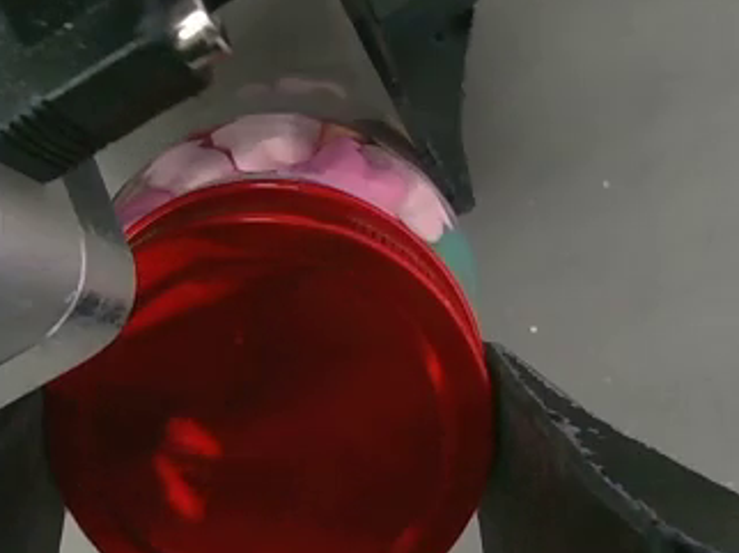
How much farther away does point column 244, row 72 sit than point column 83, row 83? 186 mm
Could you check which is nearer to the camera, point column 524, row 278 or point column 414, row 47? Point column 414, row 47
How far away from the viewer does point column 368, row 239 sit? 114 mm
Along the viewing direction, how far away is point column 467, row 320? 121 mm
